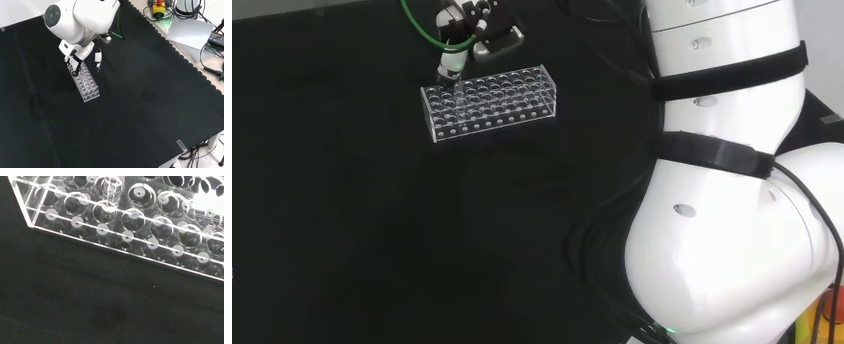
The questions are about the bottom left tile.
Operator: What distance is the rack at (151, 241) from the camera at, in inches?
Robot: About 8.8 inches.
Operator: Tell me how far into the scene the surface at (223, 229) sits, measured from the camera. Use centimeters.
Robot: I'd say 22.4 centimeters.
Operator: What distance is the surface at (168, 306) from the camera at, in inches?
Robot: Close to 9.6 inches.
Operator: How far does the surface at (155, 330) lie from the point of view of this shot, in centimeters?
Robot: I'd estimate 23.6 centimeters.
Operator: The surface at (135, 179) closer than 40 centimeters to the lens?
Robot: Yes.
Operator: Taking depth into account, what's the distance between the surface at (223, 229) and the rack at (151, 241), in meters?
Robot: That's roughly 0.058 meters.
